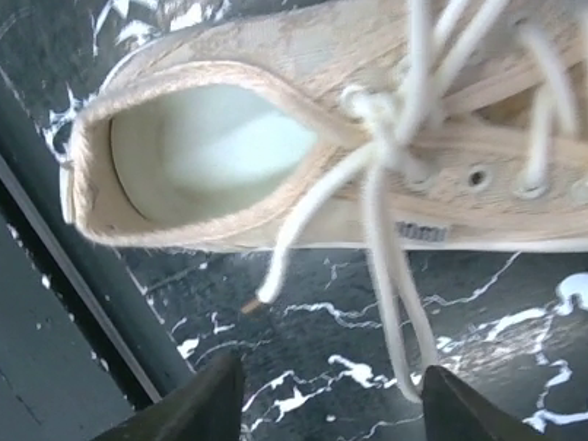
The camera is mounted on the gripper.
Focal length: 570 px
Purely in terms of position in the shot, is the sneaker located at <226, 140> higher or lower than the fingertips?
In the shot, the sneaker located at <226, 140> appears higher than the fingertips.
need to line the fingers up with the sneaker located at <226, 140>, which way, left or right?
For alignment with the sneaker located at <226, 140>, the direction of travel is left.
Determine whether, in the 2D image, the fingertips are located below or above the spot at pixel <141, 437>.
In the 2D image, the fingertips are above the spot at pixel <141, 437>.
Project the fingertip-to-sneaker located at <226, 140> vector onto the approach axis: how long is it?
Moving straight along its axis, the tool tip reaches the level of the sneaker located at <226, 140> after 0.071 metres.
